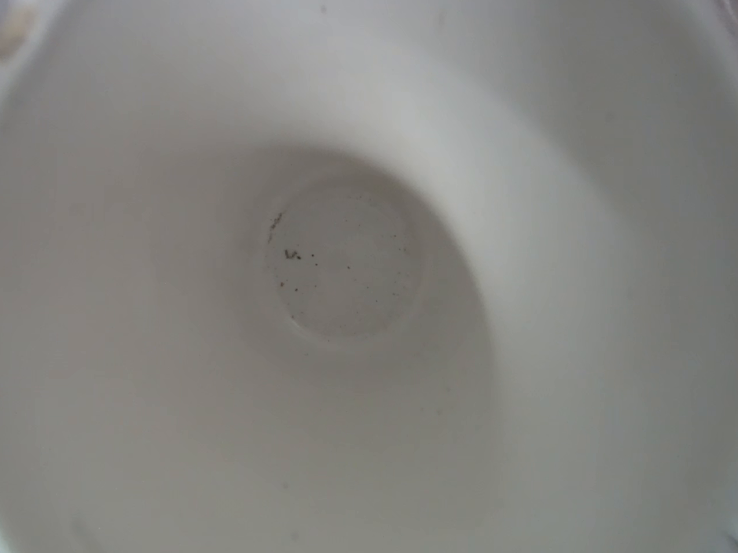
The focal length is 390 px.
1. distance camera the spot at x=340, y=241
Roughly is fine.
132 millimeters
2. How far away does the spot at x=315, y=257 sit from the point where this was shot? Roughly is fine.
132 millimeters
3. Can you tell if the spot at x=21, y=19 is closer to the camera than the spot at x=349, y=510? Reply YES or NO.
YES
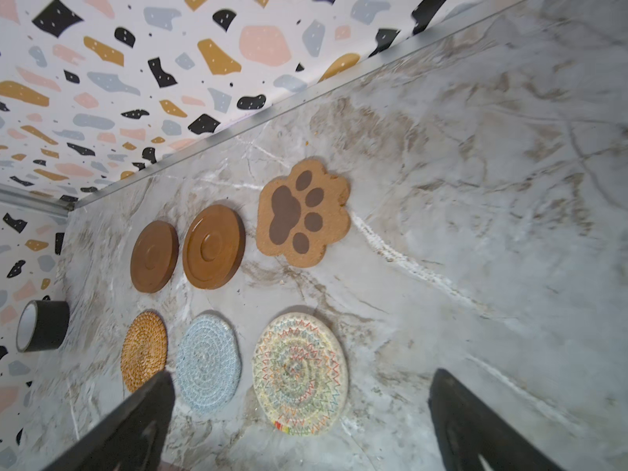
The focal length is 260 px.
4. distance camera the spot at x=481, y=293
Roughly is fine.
213 millimeters
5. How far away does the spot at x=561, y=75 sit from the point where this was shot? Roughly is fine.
220 millimeters
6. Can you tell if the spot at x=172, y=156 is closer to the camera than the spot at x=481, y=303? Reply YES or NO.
NO
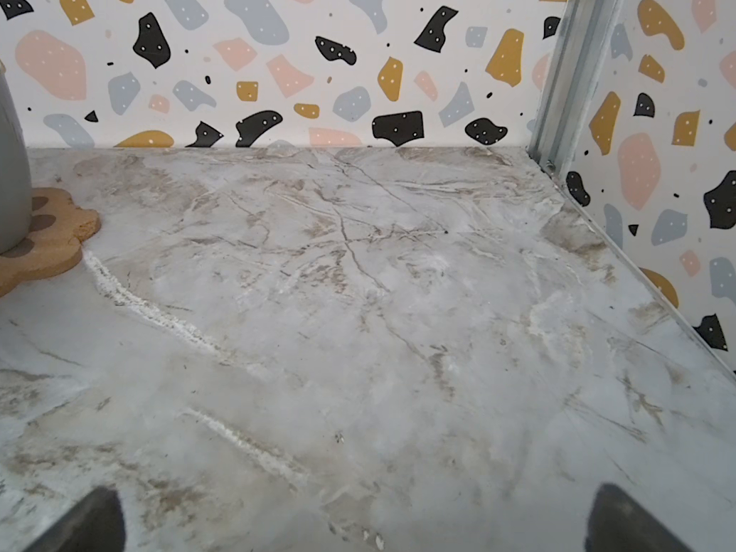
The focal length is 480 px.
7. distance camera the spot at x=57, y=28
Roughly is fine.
403 millimeters
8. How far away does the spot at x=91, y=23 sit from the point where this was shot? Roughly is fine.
406 millimeters
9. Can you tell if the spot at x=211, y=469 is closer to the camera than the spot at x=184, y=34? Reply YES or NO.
YES
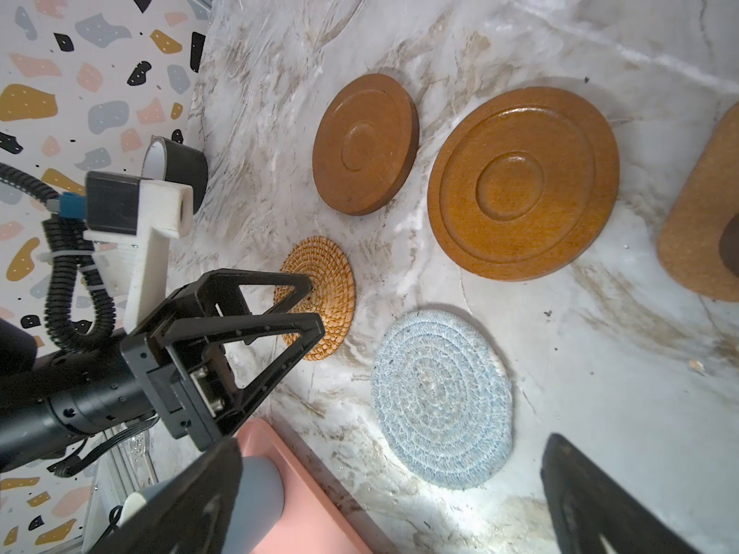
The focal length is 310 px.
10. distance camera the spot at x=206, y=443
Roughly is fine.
178 millimeters
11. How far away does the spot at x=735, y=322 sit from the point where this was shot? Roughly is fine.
126 millimeters
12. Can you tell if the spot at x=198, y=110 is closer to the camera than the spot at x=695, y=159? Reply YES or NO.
NO
